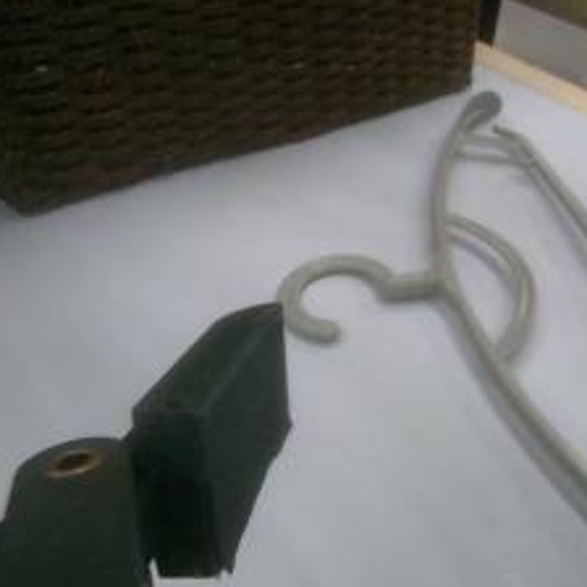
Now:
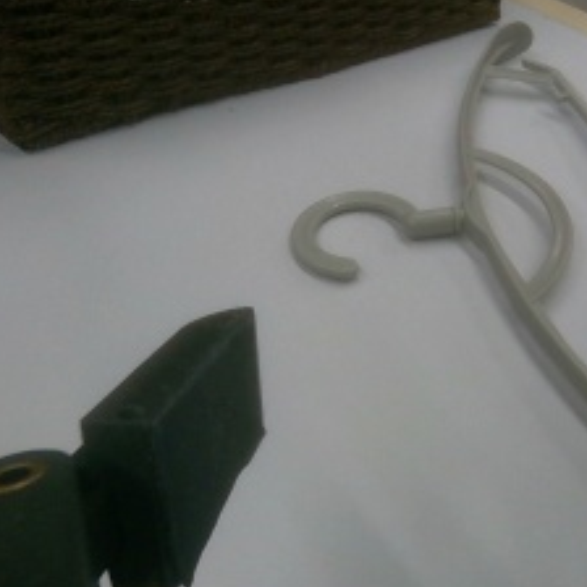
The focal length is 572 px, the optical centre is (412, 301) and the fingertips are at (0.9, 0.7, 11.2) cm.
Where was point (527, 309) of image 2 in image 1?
[495, 369]
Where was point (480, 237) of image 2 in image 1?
[452, 299]
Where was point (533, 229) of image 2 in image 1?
[501, 290]
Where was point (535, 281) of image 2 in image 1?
[503, 341]
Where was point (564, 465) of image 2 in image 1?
[528, 516]
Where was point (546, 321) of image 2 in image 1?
[512, 379]
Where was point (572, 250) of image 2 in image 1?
[536, 311]
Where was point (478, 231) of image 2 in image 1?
[450, 294]
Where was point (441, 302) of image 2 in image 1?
[416, 362]
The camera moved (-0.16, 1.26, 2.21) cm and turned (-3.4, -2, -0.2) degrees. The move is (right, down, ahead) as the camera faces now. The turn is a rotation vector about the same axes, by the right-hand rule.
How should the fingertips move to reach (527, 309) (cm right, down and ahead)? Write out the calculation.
Same point in image 1: (495, 369)
Lens distortion: small
Without the rotation = (495, 369) rotated by (3.4, 2, 0.2) degrees = (515, 335)
Shift in y = 335 - 309 = 26 px
Pixels from centre = 335 - 301 = 34 px
Depth = (focal length * move down - pixels from centre * move ahead) / shift = (572 * 1.26 - 34 * 2.21) / 26 = (720.72 - 75.14) / 26 = 645.58 / 26 = 24.8 cm
Right of the camera = (x - centre x) * depth / focal length = (527 - 412) * 24.8 / 572 = 5.0 cm
Down from the camera = (y - centre y) * depth / focal length = (309 - 301) * 24.8 / 572 = 0.3 cm
Offset = (right, down, depth) - fingertips = (5.0, 0.3, 24.8) - (0.9, 0.7, 11.2) = (4.1, -0.4, 13.6) cm
Would the fingertips close on that exact spot? no
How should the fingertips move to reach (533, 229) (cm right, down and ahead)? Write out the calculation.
Same point in image 1: (501, 290)
Lens distortion: small
Without the rotation = (501, 290) rotated by (3.4, 2, 0.2) degrees = (522, 256)
Shift in y = 256 - 229 = 27 px
Pixels from centre = 256 - 301 = -45 px
Depth = (focal length * move down - pixels from centre * move ahead) / shift = (572 * 1.26 - (-45) * 2.21) / 27 = (720.72 - (-99.45)) / 27 = 820.17 / 27 = 30.4 cm
Right of the camera = (x - centre x) * depth / focal length = (533 - 412) * 30.4 / 572 = 6.4 cm
Down from the camera = (y - centre y) * depth / focal length = (229 - 301) * 30.4 / 572 = -3.8 cm
Offset = (right, down, depth) - fingertips = (6.4, -3.8, 30.4) - (0.9, 0.7, 11.2) = (5.5, -4.5, 19.2) cm
Would the fingertips close on that exact spot? no
